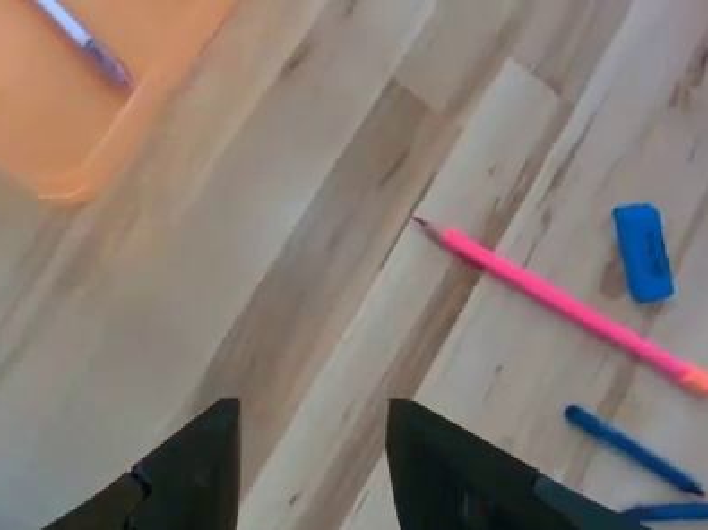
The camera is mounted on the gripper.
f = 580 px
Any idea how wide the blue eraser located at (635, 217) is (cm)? My estimate is 2.4 cm.
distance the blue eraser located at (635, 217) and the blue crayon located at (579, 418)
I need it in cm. I'd say 10.8 cm.
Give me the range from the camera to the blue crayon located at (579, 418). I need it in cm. Its depth is about 28.5 cm.
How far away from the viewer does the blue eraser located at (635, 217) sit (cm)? 29.7 cm or so.
